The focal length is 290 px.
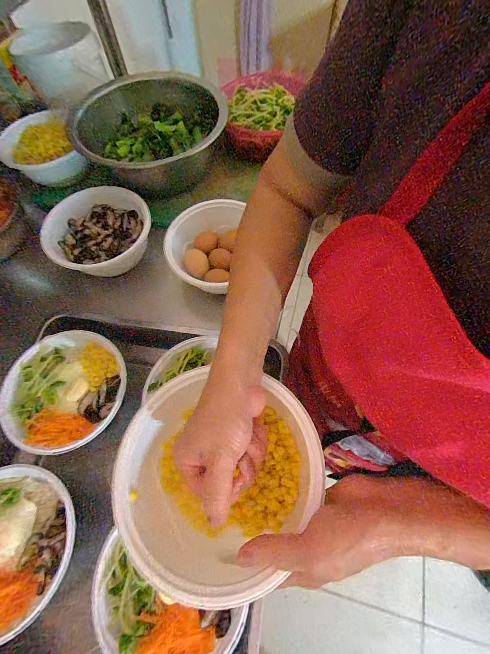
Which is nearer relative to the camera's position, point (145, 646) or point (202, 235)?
point (145, 646)

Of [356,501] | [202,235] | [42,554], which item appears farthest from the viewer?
[202,235]

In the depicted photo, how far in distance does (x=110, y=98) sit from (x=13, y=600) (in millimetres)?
822

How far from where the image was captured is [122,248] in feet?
1.745

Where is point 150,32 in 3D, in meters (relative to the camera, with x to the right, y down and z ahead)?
(-0.260, -0.811, 0.796)

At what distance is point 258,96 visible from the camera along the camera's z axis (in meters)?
0.618

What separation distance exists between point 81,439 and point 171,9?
0.875m

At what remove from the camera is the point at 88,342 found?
1.422ft

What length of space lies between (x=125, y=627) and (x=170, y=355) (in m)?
0.289

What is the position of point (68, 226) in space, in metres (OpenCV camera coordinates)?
(-0.322, -0.183, 0.527)

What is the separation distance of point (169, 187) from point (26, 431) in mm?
512

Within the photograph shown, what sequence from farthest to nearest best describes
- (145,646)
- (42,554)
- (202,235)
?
(202,235) → (42,554) → (145,646)

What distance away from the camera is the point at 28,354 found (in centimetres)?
41.4

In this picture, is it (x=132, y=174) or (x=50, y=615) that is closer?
(x=50, y=615)

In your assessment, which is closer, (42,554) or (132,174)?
(42,554)

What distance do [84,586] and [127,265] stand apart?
0.466m

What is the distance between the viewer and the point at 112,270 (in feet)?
1.702

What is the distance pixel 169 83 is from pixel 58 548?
80.8cm

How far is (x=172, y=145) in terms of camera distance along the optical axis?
0.629 m

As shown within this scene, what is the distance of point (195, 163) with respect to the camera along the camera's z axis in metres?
0.602

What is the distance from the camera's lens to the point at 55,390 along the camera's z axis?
1.326ft

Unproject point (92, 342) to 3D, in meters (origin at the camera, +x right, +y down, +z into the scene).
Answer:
(-0.228, 0.023, 0.432)

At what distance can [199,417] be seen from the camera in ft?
0.750
